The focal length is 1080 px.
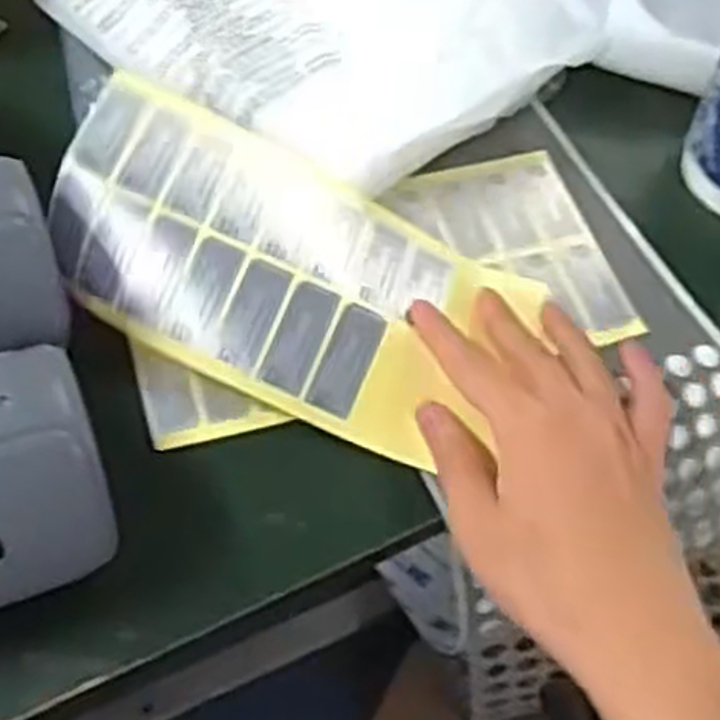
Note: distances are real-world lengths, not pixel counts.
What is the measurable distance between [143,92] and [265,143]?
5.7 cm

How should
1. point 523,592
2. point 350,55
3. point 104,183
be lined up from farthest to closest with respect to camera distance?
point 350,55, point 104,183, point 523,592

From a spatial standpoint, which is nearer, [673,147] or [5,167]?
[5,167]

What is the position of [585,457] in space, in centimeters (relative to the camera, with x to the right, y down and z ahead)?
(7.5, 3.2, 37.9)

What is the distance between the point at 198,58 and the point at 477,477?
230mm

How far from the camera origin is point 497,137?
520 millimetres

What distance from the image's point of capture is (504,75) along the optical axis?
0.461 m

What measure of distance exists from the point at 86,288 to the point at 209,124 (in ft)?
0.289

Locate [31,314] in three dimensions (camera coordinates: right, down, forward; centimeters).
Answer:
(-12.4, -1.7, 40.0)

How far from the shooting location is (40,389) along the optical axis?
350 millimetres

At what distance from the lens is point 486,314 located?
0.458 meters

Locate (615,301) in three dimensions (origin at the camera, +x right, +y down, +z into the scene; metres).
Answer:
(0.108, -0.027, 0.480)

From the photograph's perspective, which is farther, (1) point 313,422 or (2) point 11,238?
(1) point 313,422

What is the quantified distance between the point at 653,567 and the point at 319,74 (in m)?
0.254

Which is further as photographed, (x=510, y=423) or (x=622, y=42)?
(x=622, y=42)

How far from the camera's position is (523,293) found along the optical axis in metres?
0.473

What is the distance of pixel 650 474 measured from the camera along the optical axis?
1.338 ft

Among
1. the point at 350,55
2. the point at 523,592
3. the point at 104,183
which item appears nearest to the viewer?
the point at 523,592

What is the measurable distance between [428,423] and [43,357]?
0.155m

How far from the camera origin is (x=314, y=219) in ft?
1.490

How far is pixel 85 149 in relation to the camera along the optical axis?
0.430 m

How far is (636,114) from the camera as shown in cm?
54.0
